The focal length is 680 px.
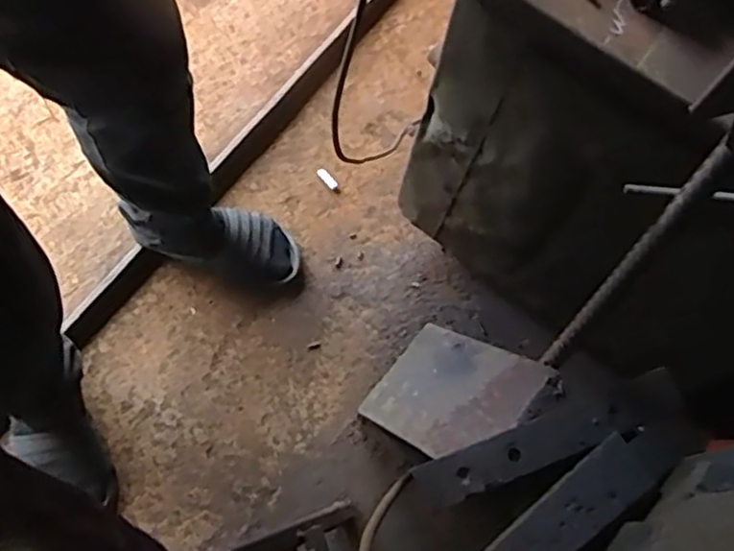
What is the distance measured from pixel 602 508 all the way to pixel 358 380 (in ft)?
1.317

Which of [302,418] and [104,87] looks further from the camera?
[302,418]

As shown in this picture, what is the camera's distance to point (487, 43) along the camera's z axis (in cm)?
63.6

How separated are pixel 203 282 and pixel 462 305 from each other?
38.4 centimetres

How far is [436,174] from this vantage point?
2.796 feet

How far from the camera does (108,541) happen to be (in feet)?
0.906

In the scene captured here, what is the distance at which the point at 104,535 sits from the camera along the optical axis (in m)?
0.276

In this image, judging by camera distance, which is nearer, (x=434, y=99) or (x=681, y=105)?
(x=681, y=105)

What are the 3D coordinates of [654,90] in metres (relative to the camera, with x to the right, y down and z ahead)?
(0.234, -0.150, 0.556)

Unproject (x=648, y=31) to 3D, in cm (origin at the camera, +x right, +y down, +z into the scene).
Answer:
(23.5, -20.4, 57.3)

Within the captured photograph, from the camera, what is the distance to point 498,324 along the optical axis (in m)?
1.010

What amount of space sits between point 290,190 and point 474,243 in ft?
1.037

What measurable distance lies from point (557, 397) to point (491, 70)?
1.125 feet

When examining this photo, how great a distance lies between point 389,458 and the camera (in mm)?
928

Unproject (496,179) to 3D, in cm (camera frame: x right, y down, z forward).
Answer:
(14.8, -11.0, 78.4)

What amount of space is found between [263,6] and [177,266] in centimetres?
52.2

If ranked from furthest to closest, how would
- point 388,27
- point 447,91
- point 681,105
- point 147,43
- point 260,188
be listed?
point 388,27 > point 260,188 > point 447,91 > point 147,43 > point 681,105

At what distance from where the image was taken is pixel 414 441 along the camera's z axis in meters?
0.778

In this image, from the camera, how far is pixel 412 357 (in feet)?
2.862

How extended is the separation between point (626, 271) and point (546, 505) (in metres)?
0.241

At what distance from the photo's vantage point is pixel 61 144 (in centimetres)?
112.6

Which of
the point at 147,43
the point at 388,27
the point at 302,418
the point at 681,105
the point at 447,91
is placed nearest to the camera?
the point at 681,105
